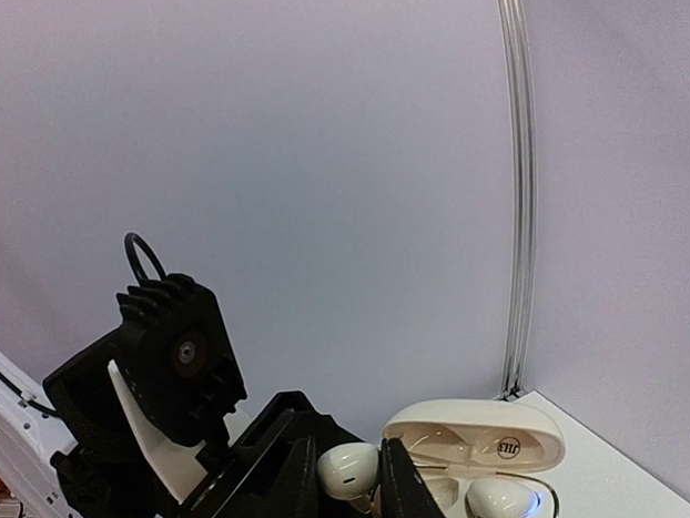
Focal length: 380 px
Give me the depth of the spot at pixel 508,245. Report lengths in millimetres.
It's roughly 667 mm from the lens.
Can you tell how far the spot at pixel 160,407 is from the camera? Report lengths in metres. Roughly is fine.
Around 0.10 m.
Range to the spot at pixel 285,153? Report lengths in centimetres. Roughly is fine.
Estimated at 48 cm.
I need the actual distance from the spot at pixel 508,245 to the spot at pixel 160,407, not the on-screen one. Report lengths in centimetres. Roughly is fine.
Roughly 68 cm.
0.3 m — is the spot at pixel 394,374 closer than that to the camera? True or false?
false
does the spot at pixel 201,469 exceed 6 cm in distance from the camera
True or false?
true
